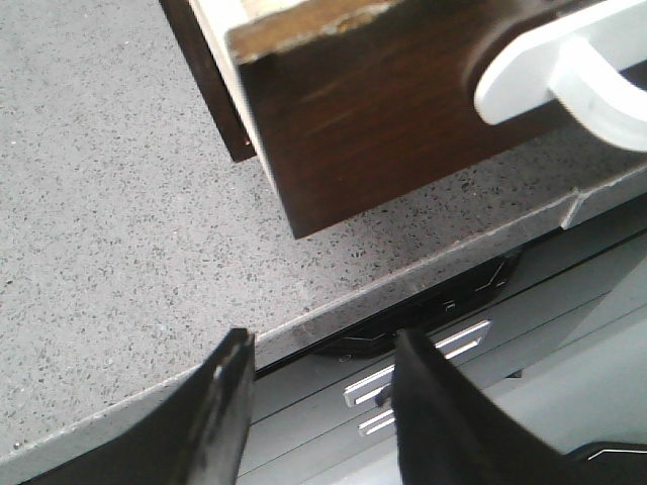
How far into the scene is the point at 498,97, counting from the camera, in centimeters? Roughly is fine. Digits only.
12
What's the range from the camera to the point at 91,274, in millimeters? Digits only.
289
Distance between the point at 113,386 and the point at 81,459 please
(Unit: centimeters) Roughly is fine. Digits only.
5
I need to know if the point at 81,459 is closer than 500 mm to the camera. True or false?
True.
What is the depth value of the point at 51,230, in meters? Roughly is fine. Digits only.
0.31
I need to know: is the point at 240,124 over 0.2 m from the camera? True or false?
True.
